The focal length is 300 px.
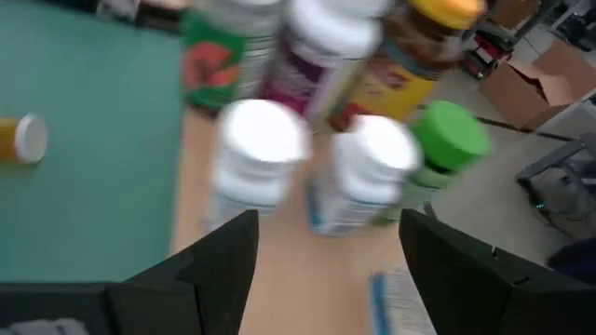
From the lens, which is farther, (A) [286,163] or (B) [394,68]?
(B) [394,68]

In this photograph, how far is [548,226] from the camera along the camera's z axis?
202.5 cm

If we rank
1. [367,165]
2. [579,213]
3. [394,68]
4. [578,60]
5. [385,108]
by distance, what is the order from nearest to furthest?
[367,165] < [394,68] < [385,108] < [579,213] < [578,60]

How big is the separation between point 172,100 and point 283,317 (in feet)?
1.13

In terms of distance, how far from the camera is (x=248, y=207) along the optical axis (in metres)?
0.15

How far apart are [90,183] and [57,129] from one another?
0.08 m

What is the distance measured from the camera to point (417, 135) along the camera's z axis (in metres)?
0.18

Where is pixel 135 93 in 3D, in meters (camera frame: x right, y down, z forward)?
(-0.220, -0.101, 0.402)

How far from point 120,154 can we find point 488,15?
11.031 feet

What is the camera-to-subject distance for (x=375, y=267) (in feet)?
0.72

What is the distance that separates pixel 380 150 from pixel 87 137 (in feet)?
1.12

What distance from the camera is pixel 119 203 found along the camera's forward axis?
321mm

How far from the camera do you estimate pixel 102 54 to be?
0.42 m

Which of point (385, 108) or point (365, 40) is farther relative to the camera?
point (385, 108)

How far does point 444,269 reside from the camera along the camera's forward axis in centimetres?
7.8

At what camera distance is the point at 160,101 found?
410 millimetres

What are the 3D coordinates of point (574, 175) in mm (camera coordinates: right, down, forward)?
(1881, 47, 2045)

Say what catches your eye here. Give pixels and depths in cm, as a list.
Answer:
- cardboard box (531, 79): 261.6 cm
